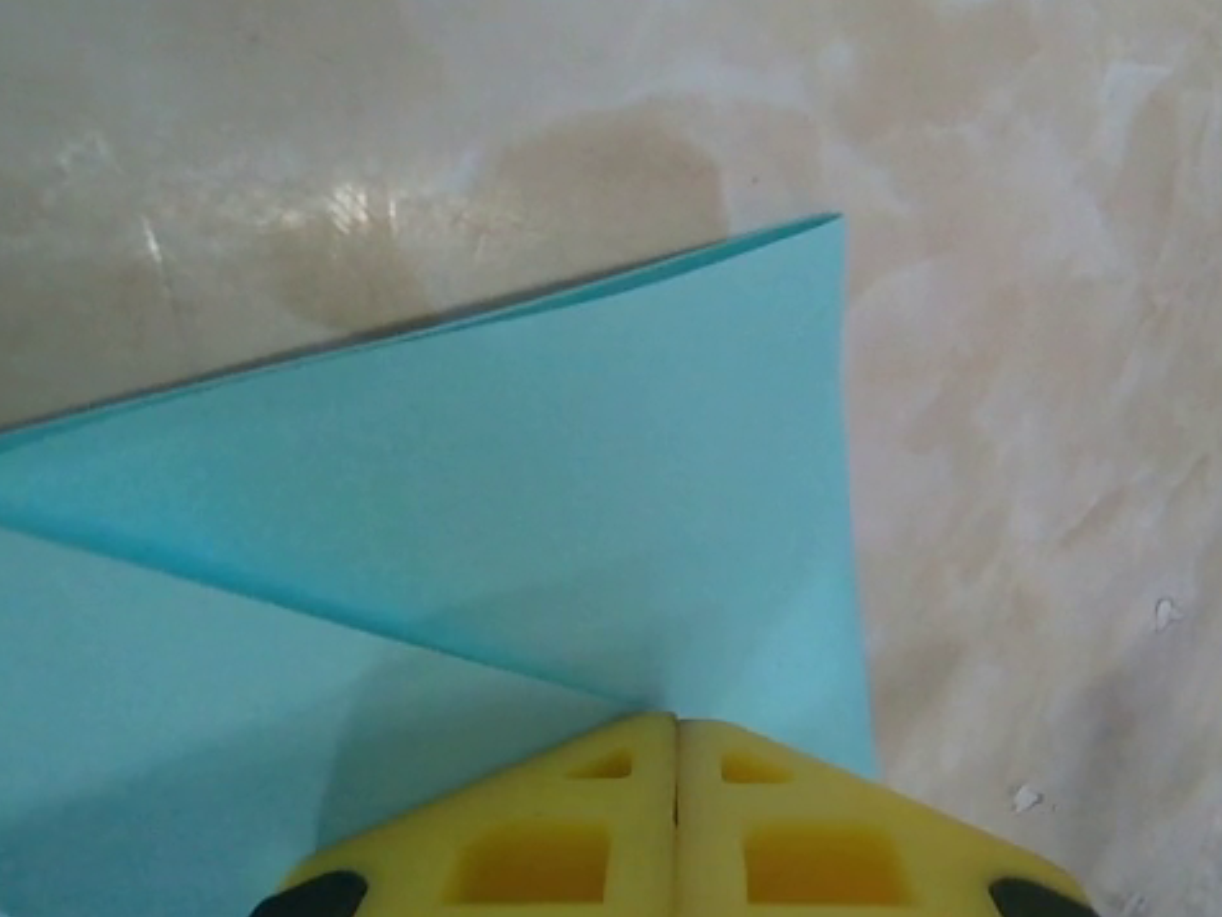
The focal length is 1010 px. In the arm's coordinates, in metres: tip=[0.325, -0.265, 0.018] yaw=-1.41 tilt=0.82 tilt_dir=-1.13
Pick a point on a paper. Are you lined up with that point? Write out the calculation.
Paper: pixel (532, 471)
Spot straight below the gripper: (659, 759)
Error right in the picture ≈ -0.014 m
Error up in the picture ≈ 0.033 m
Picture right, in the arm's axes = (cos(yaw), sin(yaw)) = (cos(-1.41), sin(-1.41)) = (0.160, -0.987)
Picture up, in the arm's axes = (-sin(yaw), cos(yaw)) = (0.987, 0.160)
Move = error right × picture right + error up × picture up = -0.014 × (0.160, -0.987) + 0.033 × (0.987, 0.160) = (0.030, 0.019) m
Target = tip + move = (0.325, -0.265) + (0.030, 0.019) = (0.355, -0.246) m
Length of the move = √(0.030² + 0.019²) = 0.036 m
Lined up (within 0.02 m)? 0.036 ≥ 0.02, so no
